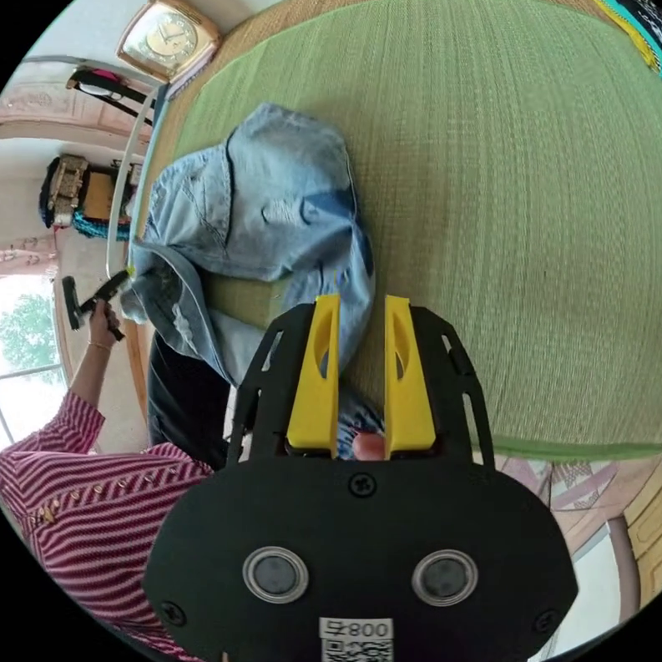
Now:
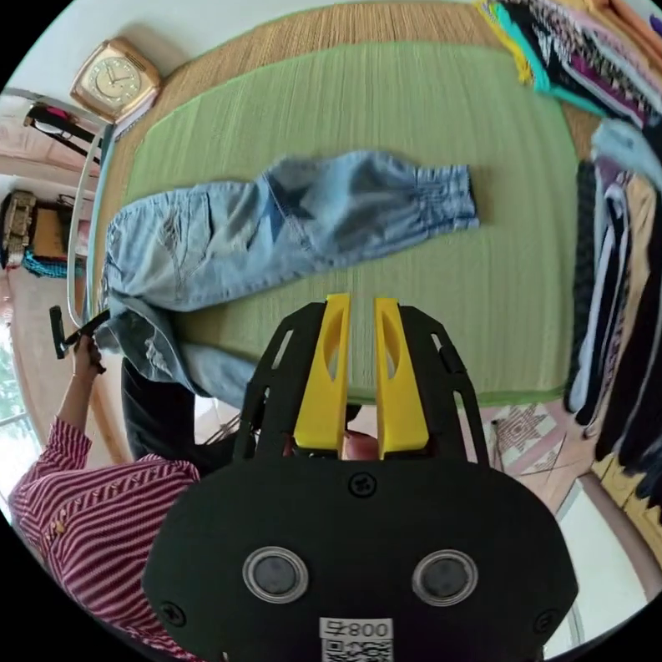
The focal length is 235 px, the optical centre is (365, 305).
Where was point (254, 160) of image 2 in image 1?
[334, 101]
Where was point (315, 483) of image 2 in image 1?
on the gripper
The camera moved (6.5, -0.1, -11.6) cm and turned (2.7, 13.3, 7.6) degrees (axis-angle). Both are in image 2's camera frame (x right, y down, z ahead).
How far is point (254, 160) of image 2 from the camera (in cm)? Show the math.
Match in image 1: (334, 101)
Lens distortion: too large to triangulate
Depth: about 38.5 cm
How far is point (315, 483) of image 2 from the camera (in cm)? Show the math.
Match in image 1: it moves with the camera, so can't triangulate
Depth: about 4.4 cm
